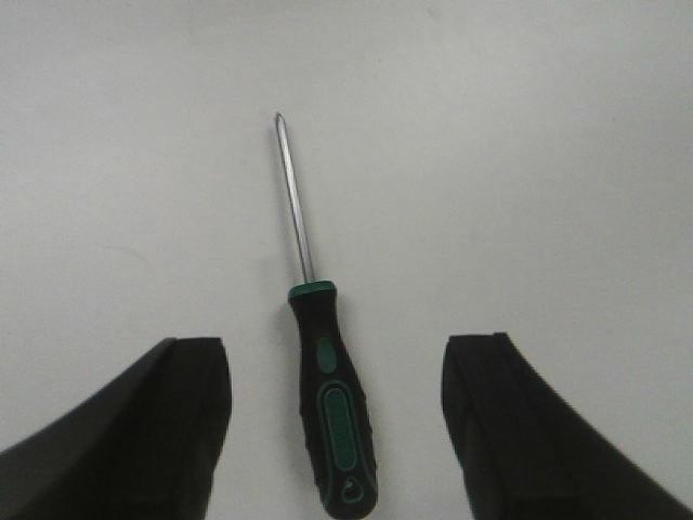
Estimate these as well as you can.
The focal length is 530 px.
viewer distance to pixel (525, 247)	0.311 metres
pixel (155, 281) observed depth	0.288 metres
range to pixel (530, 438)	0.080 metres
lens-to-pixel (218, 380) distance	0.103 metres
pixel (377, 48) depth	0.337 metres
